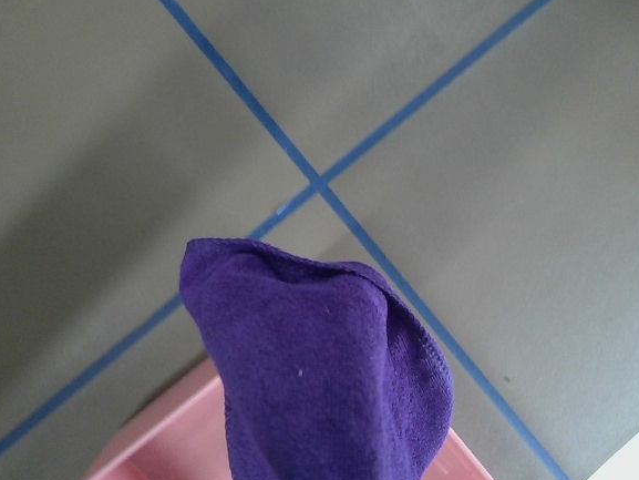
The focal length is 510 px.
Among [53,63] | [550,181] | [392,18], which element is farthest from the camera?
[550,181]

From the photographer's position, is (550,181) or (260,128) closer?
(260,128)

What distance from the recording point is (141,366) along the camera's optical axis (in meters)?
0.431

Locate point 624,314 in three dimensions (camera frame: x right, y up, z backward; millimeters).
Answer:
(287, -70, -485)

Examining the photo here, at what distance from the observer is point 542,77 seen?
1.468 feet

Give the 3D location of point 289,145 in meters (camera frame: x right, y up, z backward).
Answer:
(-0.025, 0.078, -0.425)

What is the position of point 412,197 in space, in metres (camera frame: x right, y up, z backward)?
(0.081, 0.037, -0.445)

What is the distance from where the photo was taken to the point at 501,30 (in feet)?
1.436

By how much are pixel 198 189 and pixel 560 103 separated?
12.75 inches

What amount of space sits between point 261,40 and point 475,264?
0.266m

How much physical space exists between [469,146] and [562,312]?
0.178 meters

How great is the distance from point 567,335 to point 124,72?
45.1 cm

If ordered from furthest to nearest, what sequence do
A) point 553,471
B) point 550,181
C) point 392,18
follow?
point 553,471 → point 550,181 → point 392,18

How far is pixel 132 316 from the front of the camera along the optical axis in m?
0.425

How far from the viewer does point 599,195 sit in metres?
0.468

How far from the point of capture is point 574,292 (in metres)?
0.476

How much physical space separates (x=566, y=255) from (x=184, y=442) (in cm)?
37.9

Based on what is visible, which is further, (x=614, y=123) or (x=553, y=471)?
(x=553, y=471)

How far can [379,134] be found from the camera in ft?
1.425

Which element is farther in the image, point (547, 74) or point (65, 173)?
point (547, 74)

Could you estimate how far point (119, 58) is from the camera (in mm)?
400

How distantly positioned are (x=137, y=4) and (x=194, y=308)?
29.6cm

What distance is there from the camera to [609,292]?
481 mm
